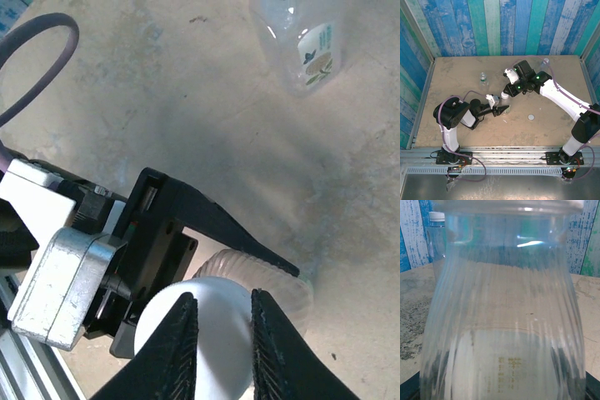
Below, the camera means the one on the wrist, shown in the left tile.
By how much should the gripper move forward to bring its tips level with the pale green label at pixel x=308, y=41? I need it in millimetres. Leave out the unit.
196
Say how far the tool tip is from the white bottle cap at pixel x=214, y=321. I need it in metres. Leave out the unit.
0.006
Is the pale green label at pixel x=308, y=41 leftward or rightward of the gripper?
right
